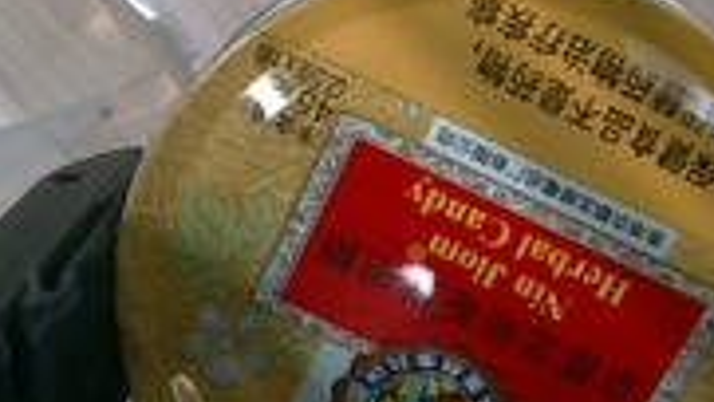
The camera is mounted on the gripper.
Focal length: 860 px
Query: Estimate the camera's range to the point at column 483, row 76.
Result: Its depth is about 2.6in.
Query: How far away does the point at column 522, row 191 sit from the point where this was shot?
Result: The depth is 2.6in.
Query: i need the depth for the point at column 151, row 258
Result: The point at column 151, row 258 sits about 2.9in away.
